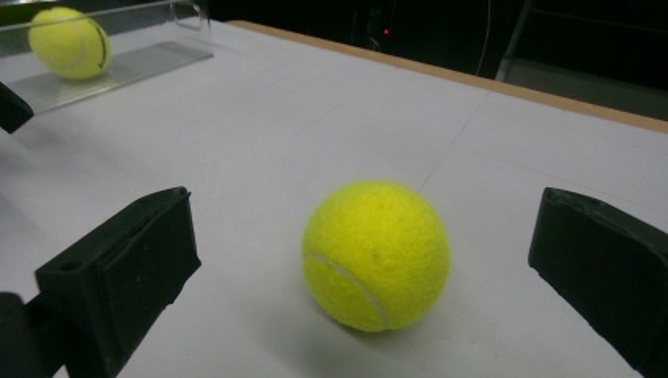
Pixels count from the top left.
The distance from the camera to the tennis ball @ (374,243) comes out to 5.0 in.
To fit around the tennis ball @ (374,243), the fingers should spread 2.4 in.
